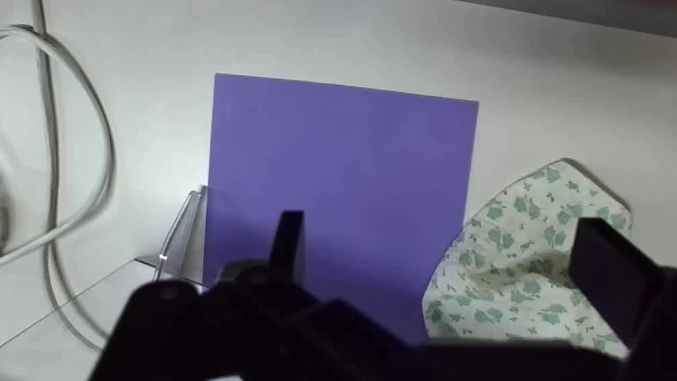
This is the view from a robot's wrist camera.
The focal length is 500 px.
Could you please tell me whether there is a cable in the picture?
Yes, there is a cable on the left side.
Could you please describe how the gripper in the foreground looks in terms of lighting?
Very dark, almost a silhouette
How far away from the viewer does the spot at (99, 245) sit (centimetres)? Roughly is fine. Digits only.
53
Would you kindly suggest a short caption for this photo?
Gripper above a white work surface
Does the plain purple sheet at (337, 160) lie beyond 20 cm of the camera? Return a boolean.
true
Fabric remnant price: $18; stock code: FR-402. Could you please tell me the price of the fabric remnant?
The fabric remnant costs $18.
